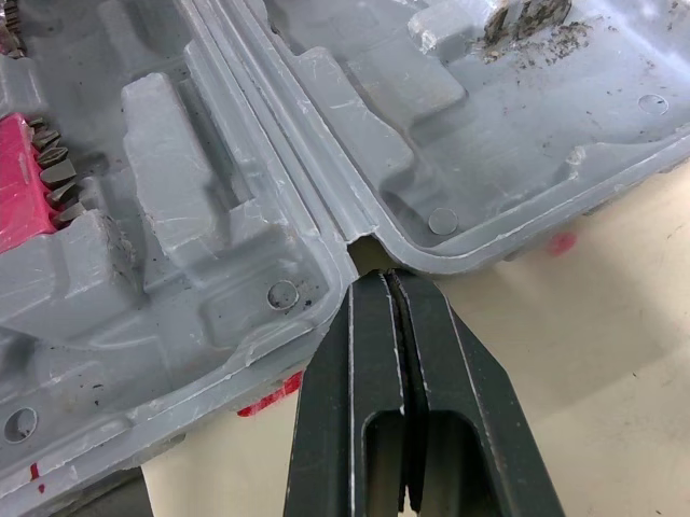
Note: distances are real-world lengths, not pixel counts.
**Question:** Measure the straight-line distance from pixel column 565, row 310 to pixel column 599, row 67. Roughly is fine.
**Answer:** 3 inches

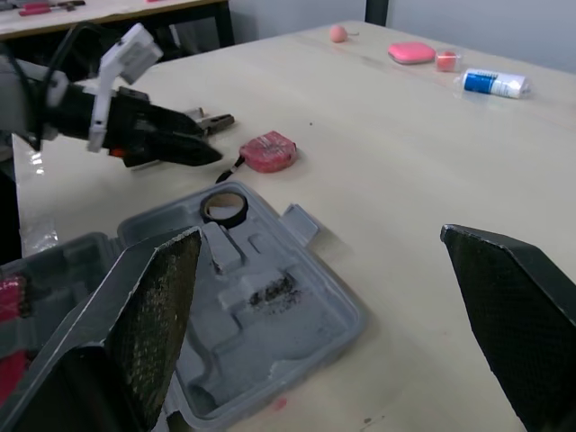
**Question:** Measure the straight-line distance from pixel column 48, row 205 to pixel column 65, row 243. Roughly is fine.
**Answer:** 4 inches

